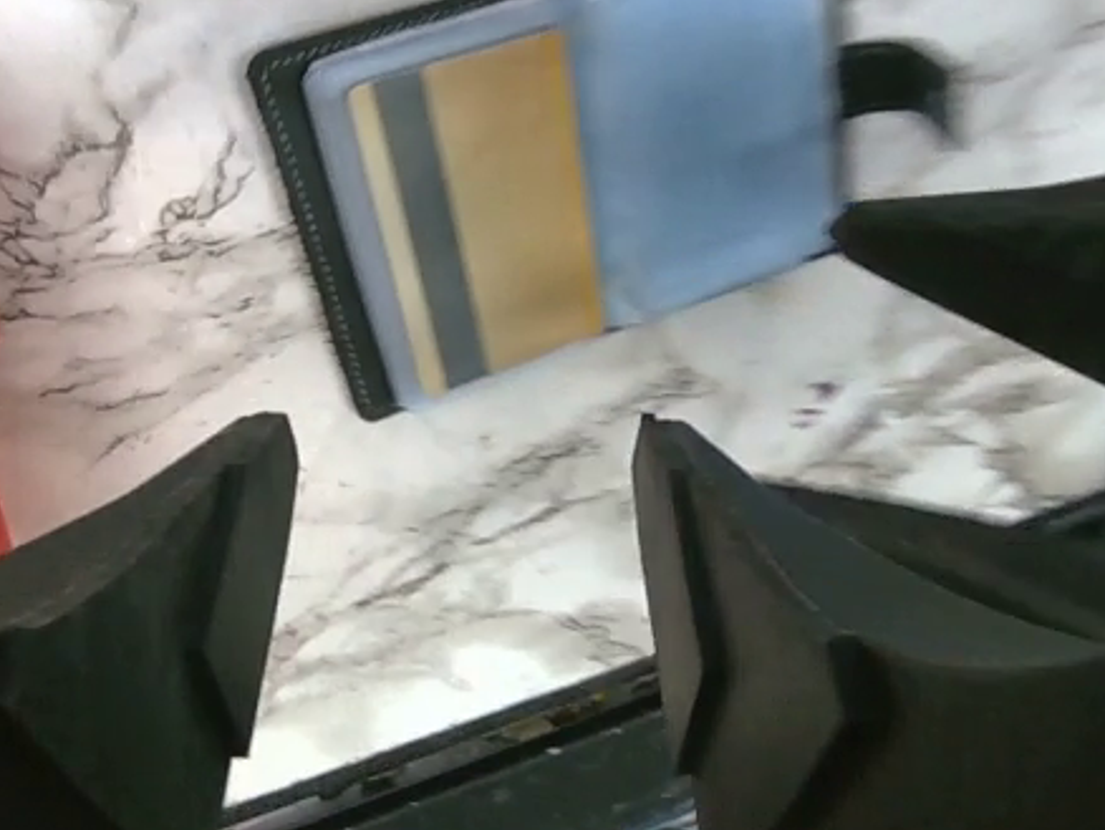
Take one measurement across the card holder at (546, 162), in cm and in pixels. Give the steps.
True size ≈ 17.4 cm
Opposite edges: (303, 240), (916, 45)
Size in pixels = √((916 - 303)² + (240 - 45)²) = 643 px
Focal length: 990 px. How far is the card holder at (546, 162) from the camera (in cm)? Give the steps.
Distance from the camera = focal length × true size / size in pixels = 990 × 17.4 / 643 = 26.8 cm
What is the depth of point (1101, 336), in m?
0.212
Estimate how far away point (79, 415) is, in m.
0.252
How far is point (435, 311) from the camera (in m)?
0.256
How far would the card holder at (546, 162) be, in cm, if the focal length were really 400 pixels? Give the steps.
Distance from the camera = focal length × true size / size in pixels = 400 × 17.4 / 643 = 10.8 cm
